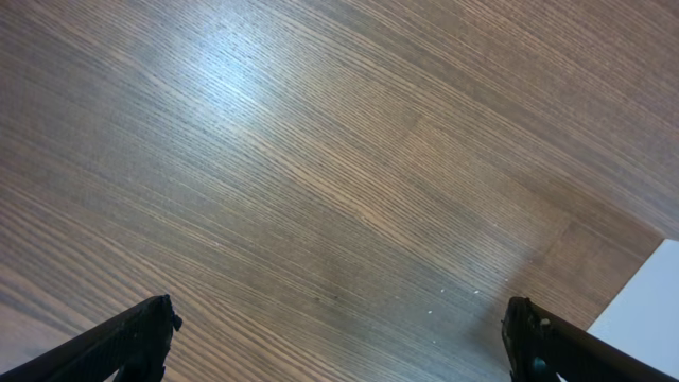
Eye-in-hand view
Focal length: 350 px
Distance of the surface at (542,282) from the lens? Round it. It's 30 cm away.
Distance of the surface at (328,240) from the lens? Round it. It's 29 cm away.
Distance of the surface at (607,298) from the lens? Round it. It's 31 cm away.
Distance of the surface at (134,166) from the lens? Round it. It's 27 cm away.
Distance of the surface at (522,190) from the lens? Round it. It's 29 cm away.
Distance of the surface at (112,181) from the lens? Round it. It's 28 cm away.
